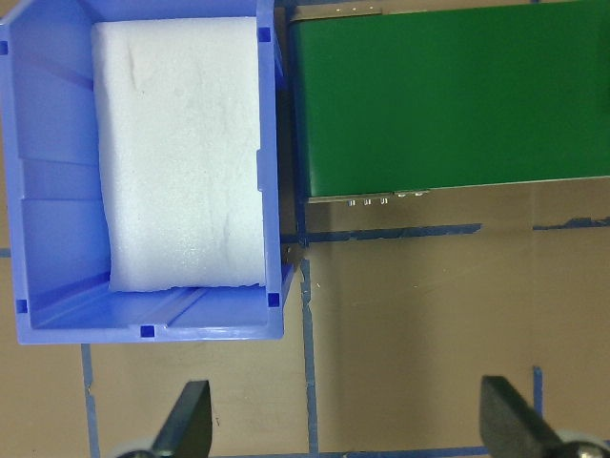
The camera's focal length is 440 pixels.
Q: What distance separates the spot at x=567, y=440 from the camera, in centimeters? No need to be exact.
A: About 46cm from the camera.
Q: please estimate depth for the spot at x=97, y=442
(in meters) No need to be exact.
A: 0.47m from the camera.
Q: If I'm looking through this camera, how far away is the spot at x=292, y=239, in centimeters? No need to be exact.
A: About 45cm.
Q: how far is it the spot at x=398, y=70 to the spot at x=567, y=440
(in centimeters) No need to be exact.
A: About 42cm, straight-line.
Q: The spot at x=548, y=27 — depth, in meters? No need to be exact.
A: That's 0.37m.
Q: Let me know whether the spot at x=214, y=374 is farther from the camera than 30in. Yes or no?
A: no
